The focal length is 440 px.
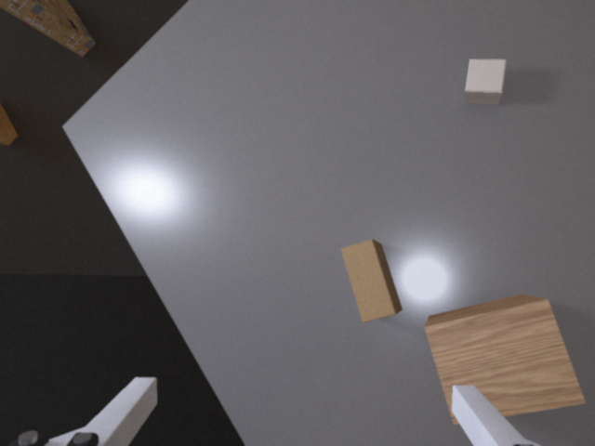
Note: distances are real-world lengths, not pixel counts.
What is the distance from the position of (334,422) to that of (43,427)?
0.459 meters

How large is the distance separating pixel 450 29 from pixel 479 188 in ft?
0.491

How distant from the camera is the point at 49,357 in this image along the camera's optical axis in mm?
694

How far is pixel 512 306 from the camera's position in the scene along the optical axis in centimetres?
27.5

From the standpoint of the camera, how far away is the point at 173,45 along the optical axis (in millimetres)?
496

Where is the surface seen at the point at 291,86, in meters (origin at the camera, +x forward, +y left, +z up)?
(0.442, 0.006, 0.138)

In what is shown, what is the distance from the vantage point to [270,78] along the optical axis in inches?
17.76

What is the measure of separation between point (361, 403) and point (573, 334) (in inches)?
7.05

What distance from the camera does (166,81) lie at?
49.3cm

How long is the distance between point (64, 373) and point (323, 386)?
1.657 feet

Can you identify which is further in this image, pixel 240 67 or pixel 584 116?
pixel 240 67

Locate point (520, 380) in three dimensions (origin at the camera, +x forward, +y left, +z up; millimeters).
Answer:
(265, -135, -96)

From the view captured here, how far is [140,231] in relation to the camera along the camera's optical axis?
48.0 centimetres

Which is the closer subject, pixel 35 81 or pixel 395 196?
pixel 395 196

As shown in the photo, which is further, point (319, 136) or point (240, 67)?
point (240, 67)

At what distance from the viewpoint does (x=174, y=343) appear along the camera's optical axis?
985mm

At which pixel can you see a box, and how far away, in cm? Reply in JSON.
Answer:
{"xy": [371, 281], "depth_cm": 33.9}

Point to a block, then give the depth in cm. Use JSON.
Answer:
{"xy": [505, 355], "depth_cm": 26.9}

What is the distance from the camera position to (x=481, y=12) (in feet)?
1.282
